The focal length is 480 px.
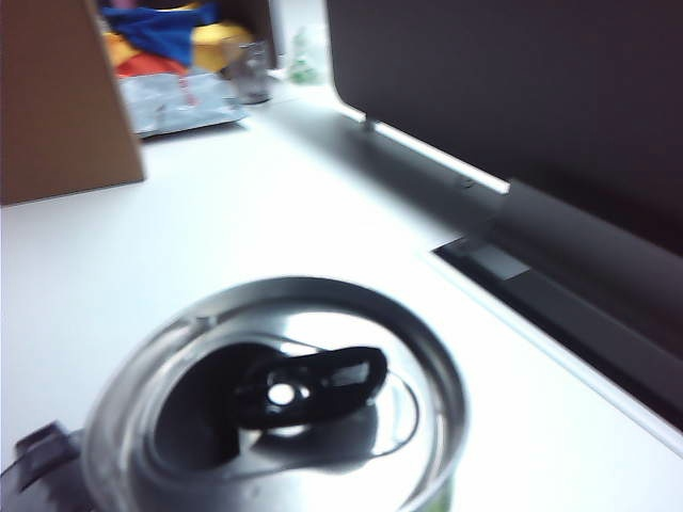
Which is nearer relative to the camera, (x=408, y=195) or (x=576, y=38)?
(x=576, y=38)

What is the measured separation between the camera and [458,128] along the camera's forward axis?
563 mm

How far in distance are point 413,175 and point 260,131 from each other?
0.285 m

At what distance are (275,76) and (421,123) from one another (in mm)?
482

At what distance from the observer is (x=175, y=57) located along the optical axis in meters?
0.884

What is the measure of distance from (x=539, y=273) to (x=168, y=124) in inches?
22.59

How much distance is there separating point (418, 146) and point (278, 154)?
20.1 cm

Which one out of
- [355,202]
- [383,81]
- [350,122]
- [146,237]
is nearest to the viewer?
[146,237]

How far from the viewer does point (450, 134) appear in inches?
22.75

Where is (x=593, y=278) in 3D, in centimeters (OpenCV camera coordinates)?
(21.2, 2.1, 42.0)

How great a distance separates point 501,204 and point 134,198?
436mm

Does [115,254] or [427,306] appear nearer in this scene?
[427,306]

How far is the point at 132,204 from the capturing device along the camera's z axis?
0.587 metres

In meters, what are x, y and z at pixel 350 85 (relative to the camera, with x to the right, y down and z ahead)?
(0.004, -0.256, 0.736)

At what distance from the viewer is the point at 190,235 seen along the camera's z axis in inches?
20.60

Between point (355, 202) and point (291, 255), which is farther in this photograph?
point (355, 202)

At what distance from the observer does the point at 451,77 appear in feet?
1.773

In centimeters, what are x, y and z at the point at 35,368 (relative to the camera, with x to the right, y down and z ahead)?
(-24.1, 8.8, 37.6)

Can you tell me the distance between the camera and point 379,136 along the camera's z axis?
0.730 m

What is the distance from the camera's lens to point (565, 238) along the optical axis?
43.5 centimetres

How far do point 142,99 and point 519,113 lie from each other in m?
0.594

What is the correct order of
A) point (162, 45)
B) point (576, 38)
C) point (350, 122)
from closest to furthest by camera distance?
point (576, 38) → point (350, 122) → point (162, 45)

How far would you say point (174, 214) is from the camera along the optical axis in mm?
563
